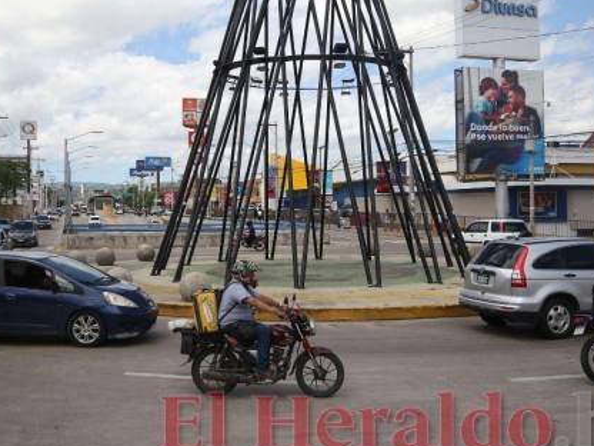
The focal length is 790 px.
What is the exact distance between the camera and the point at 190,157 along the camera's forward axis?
18.6m

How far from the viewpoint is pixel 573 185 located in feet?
178

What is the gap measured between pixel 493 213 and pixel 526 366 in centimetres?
4926

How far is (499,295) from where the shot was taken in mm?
12129

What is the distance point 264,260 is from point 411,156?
738 cm

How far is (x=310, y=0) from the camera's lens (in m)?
18.3

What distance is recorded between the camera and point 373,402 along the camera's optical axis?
810 centimetres

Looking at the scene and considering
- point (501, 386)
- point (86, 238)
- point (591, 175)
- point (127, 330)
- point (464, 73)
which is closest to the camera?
point (501, 386)

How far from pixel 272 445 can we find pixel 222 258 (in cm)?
1718

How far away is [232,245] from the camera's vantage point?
1615 centimetres

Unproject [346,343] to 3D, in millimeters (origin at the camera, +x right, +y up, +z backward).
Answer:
(704, -1735, -11574)

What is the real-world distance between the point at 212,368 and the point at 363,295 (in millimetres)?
7533

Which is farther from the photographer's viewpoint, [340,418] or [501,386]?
[501,386]

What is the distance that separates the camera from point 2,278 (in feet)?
37.4

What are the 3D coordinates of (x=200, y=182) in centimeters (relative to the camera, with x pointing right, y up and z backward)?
(-224, 95, -1835)

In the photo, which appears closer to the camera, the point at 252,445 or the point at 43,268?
the point at 252,445

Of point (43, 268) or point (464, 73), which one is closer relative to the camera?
point (43, 268)

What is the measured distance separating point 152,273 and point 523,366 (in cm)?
1106

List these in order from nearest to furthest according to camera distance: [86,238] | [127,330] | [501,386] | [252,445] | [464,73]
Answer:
[252,445], [501,386], [127,330], [86,238], [464,73]

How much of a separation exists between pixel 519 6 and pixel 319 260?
3282 centimetres

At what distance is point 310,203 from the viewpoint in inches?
639

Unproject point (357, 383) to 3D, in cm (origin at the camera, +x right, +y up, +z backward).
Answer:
(67, -177, -891)

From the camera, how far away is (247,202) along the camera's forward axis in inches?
652
